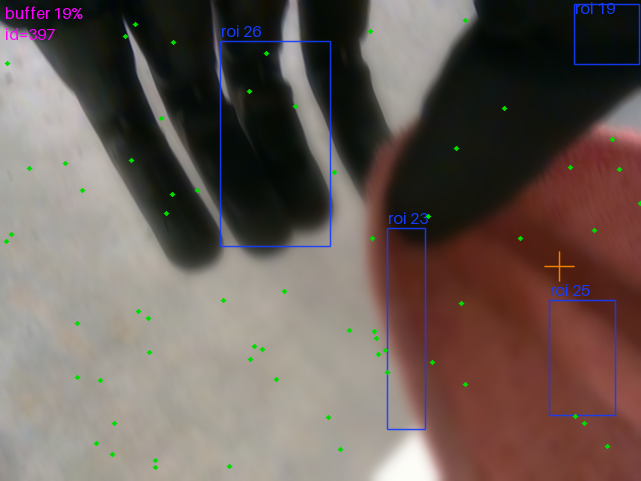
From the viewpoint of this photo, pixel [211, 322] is 670 millimeters away.
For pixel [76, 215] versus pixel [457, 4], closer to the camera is pixel [76, 215].
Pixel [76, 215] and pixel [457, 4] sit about 788 millimeters from each other.
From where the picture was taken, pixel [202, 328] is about 665 millimeters away.
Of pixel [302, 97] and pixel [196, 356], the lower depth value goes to pixel [196, 356].
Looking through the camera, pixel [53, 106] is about 684 millimeters away.
